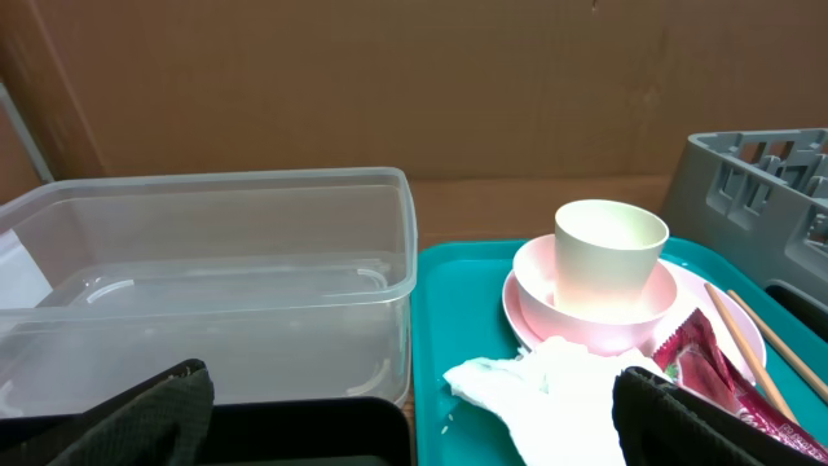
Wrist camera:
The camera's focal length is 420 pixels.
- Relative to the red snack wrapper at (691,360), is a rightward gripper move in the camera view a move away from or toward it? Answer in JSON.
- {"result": "toward"}
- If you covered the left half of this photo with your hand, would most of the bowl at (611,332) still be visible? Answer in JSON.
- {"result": "yes"}
